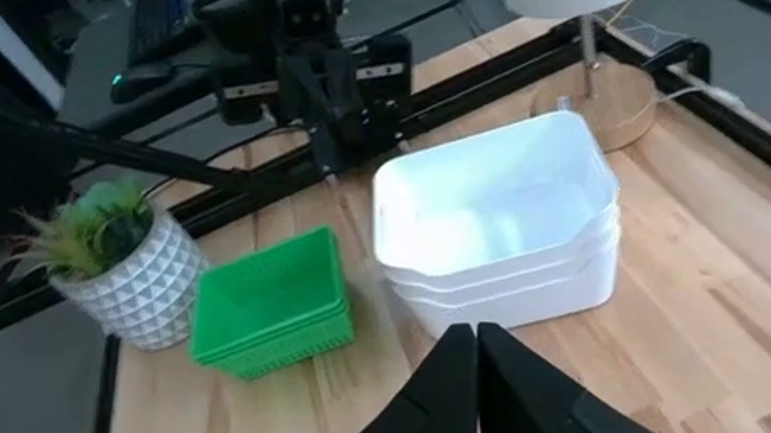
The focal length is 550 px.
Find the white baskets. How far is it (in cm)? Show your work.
Position in the image: (500, 224)
Edge pixels: (471, 136), (527, 323)
Size in the image = √((527 - 471)² + (323 - 136)²) = 195 px
Real size ≈ 17.9 cm
Depth = focal length × real size / size in the image = 550 × 17.9 / 195 = 50.5 cm
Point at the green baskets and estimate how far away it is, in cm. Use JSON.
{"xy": [273, 300], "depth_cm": 60.1}
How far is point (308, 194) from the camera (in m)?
0.738
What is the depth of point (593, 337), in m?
0.476
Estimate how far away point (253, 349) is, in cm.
51.1
